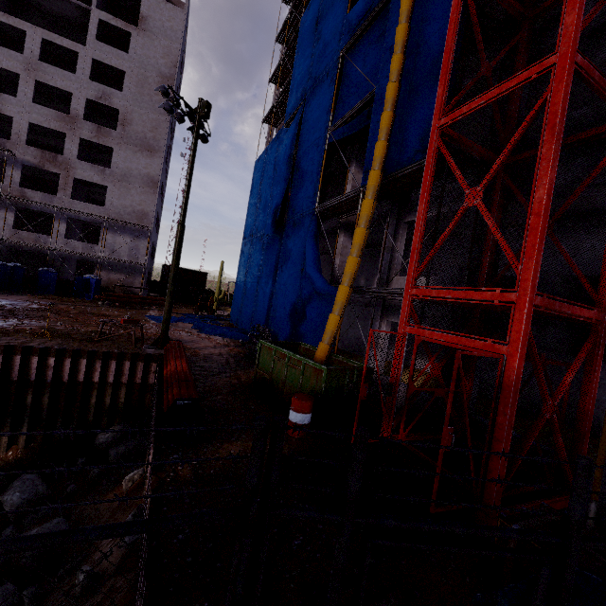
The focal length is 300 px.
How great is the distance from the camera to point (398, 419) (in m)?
7.40

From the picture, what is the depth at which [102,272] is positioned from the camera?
31906 millimetres

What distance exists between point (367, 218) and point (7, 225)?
116ft

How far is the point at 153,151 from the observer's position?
108 ft

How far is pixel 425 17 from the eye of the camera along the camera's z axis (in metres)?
9.83

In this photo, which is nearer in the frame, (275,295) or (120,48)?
(275,295)

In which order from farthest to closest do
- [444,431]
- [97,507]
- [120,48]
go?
[120,48] → [97,507] → [444,431]

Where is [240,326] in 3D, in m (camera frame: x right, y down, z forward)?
(-5.24, 1.96, 25.61)

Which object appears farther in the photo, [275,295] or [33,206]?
[33,206]

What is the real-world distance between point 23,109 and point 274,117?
2344 cm

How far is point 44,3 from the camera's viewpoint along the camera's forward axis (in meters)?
30.1

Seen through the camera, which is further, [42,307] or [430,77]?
[42,307]

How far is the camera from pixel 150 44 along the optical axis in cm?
3212

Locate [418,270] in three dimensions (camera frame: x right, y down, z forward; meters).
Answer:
(2.71, -0.76, 7.07)

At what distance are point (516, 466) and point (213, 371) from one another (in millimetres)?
9758

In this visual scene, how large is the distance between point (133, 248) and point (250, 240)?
1499cm

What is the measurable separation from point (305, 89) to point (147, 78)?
23415 mm

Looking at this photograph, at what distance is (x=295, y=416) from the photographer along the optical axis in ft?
24.1

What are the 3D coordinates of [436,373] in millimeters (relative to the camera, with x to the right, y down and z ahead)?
(3451, 1830, 7859)

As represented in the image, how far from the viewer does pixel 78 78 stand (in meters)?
29.8

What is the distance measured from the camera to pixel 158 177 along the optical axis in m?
33.4

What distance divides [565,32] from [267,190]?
21025mm

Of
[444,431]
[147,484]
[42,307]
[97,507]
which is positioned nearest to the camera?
[444,431]
